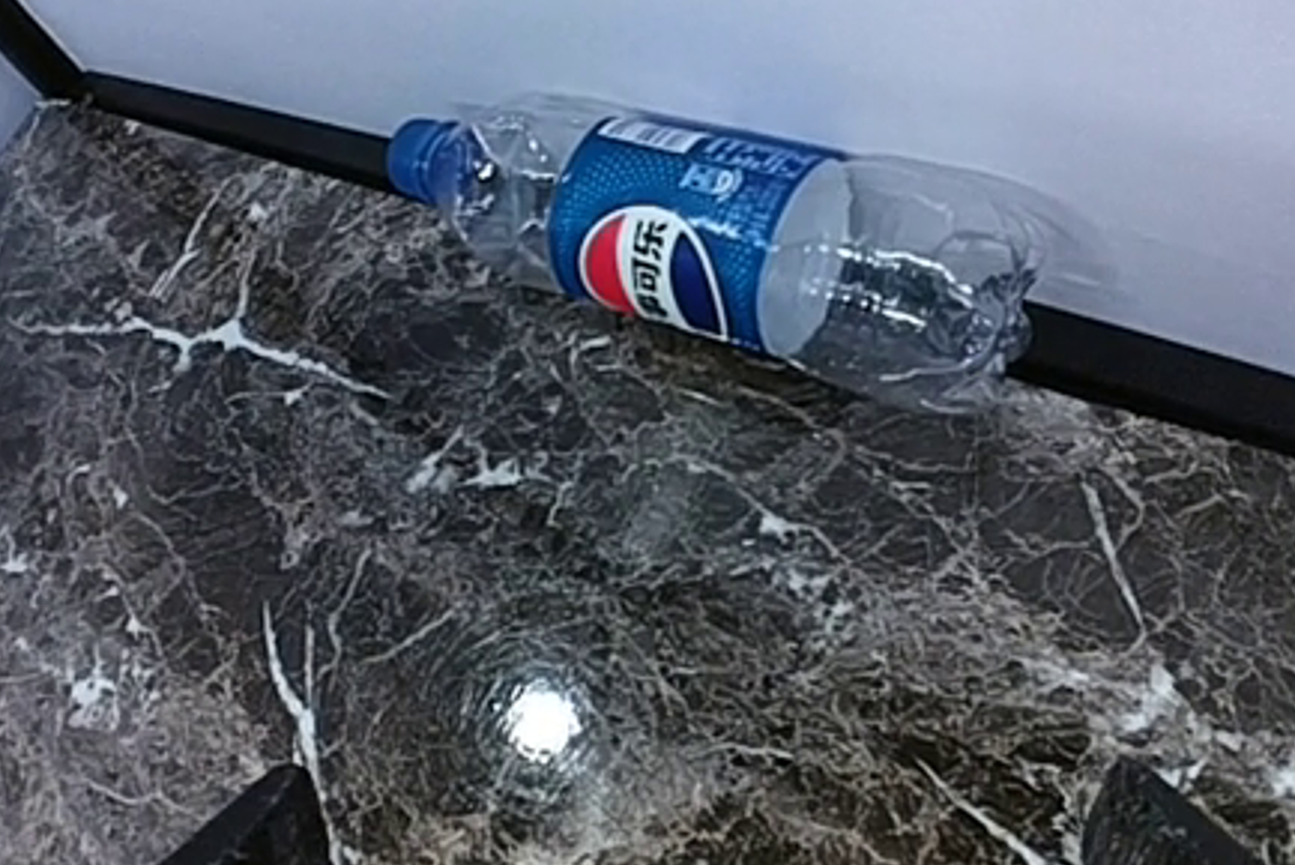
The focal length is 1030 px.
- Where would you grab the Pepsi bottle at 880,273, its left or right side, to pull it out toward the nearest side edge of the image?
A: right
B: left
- A: right
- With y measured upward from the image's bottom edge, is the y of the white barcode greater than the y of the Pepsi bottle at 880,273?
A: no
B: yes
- B: yes
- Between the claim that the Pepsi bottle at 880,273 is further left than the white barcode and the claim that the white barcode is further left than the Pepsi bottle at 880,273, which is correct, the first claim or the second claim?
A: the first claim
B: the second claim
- B: the second claim
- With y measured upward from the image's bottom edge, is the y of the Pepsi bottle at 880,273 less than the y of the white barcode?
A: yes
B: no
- A: yes
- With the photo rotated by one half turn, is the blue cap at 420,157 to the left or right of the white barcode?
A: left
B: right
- B: right
